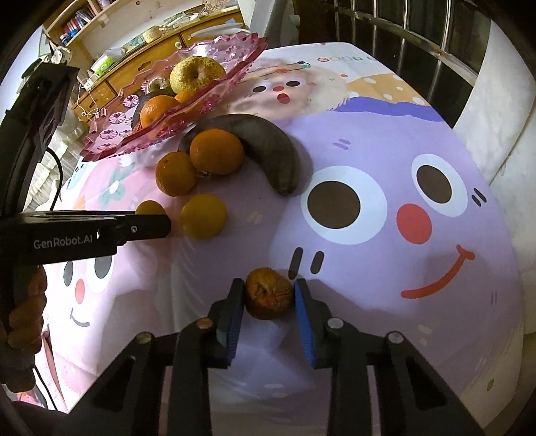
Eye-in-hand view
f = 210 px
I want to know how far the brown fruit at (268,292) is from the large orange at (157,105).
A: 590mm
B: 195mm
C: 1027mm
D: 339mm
B: 195mm
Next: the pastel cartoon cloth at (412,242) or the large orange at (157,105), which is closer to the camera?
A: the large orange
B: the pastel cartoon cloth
B: the pastel cartoon cloth
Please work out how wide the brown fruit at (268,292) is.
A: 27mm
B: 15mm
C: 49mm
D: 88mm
A: 27mm
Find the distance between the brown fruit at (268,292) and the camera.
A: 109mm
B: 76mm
A: 109mm
